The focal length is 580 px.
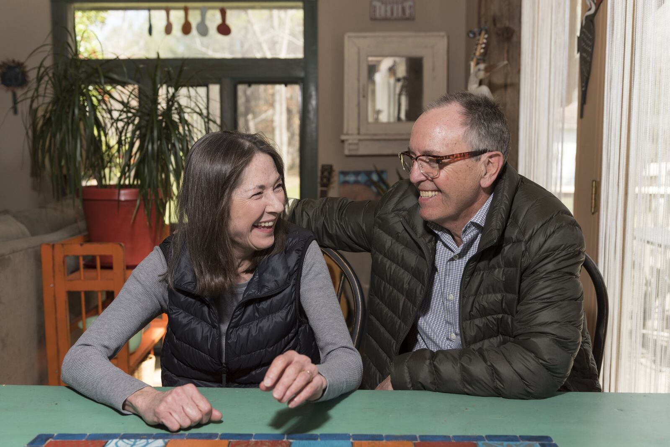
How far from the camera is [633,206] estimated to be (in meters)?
1.66

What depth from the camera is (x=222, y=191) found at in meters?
1.34

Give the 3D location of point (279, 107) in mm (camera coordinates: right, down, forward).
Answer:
(-475, -990, 5004)

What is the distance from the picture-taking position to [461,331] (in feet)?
4.69

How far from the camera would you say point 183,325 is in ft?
4.44

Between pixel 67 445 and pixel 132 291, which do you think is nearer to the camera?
pixel 67 445

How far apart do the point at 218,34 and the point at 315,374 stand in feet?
14.2

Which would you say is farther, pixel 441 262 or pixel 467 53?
pixel 467 53

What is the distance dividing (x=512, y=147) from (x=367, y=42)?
1.89 meters

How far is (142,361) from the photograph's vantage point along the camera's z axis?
3.45m

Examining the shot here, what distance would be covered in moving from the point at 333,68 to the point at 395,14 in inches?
26.0

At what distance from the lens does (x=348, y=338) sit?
1254mm

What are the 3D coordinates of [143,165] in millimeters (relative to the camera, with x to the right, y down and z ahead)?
(-847, -256, 2586)

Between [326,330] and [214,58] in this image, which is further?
[214,58]

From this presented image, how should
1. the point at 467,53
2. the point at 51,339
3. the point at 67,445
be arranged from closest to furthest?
the point at 67,445 < the point at 51,339 < the point at 467,53

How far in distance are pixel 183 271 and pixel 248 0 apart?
3910 mm

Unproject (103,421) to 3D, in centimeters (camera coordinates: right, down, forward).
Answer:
(-40, 34, 100)

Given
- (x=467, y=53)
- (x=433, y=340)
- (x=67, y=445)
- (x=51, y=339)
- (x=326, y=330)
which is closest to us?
(x=67, y=445)

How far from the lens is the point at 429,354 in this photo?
1253mm

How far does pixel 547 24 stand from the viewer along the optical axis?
7.93 ft

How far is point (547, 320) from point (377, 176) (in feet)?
11.7

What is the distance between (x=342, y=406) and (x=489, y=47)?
9.41 feet

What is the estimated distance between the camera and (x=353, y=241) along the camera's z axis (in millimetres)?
1750
